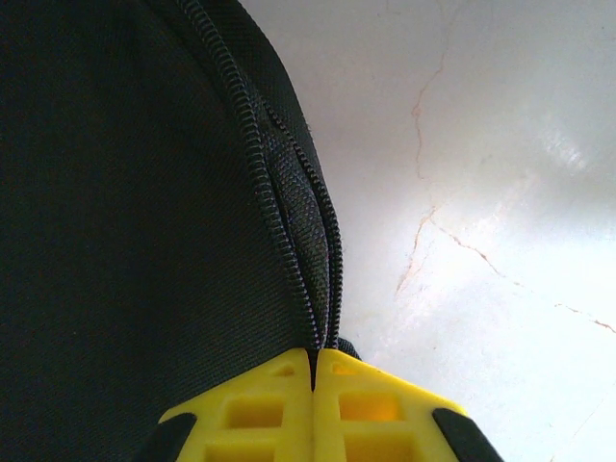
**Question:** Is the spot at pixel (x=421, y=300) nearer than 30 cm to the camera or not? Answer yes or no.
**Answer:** yes

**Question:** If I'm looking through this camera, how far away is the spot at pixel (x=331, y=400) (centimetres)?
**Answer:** 6.8 cm

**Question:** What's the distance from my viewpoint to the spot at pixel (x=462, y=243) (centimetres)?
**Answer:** 18.1 cm

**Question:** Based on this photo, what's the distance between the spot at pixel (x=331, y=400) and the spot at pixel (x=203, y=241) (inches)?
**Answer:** 3.9 in

